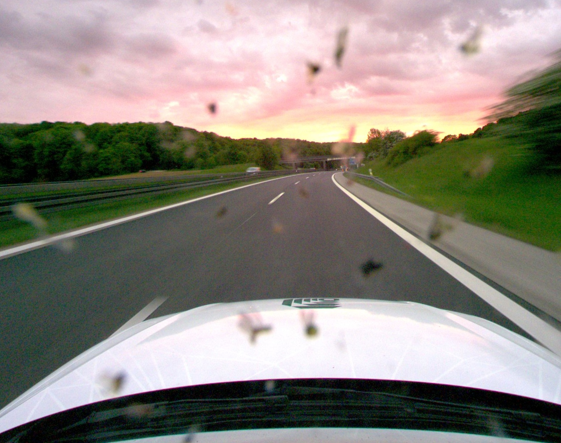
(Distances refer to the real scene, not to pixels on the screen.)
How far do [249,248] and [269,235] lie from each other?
50.8 inches

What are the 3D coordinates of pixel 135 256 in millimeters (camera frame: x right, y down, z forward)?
(-2503, 564, 6517)

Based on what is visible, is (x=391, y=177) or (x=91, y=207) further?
(x=391, y=177)

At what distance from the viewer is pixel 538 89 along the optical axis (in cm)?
1138

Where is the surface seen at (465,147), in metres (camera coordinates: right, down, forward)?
(15.34, -6.04, 27.47)

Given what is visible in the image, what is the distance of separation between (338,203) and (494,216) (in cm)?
646

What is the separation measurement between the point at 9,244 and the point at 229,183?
2209cm

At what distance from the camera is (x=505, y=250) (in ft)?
19.8

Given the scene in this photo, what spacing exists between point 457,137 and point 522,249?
31212 mm

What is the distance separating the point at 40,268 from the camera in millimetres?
5963

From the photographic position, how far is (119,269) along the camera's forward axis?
5696 millimetres

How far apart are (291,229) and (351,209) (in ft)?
14.7

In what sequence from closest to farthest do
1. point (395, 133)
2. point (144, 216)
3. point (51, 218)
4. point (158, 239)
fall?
point (158, 239), point (51, 218), point (144, 216), point (395, 133)

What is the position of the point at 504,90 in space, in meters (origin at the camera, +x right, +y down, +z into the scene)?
(8.74, -4.97, 12.44)

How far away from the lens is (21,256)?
265 inches

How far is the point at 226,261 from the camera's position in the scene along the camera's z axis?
20.2 ft

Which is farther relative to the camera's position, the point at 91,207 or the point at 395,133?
the point at 395,133

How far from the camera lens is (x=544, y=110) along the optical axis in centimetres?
1205

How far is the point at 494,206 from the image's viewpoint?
926cm

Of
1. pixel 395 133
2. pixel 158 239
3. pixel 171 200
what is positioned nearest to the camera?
pixel 158 239

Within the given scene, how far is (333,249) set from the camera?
257 inches

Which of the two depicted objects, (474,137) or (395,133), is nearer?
(474,137)

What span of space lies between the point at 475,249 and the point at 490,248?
276 mm
